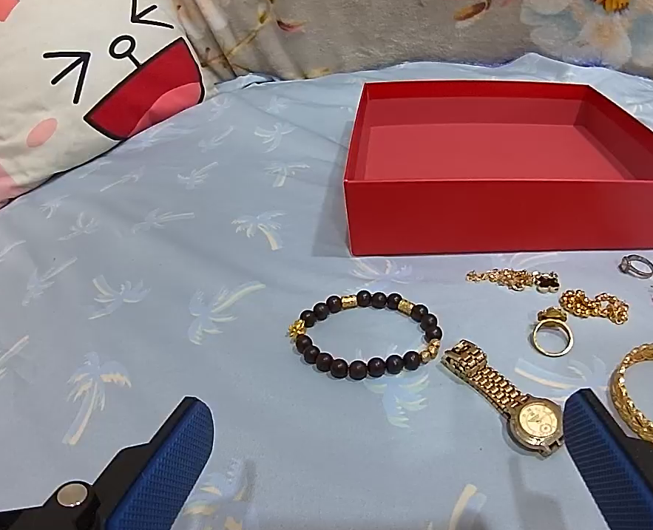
Input: How much more distant than the spot at pixel (401, 268) is the spot at pixel (12, 178)? Spell it out.
Output: Eighteen centimetres.
Input: How much more distant than the spot at pixel (481, 406) is the spot at pixel (50, 164)? Spell it out.
Output: Twenty-nine centimetres.
Input: How much more distant than the spot at pixel (465, 140) is the spot at pixel (432, 13)? Spell it out.
Output: Thirteen centimetres.
Input: Could you estimate how far the spot at pixel (83, 372) is from the camera? Spell it out.
Output: Twenty-one centimetres.
Input: Using depth, how far is the spot at pixel (481, 406) from the spot at pixel (12, 178)? Spell it out.
Output: Fifty-three centimetres.
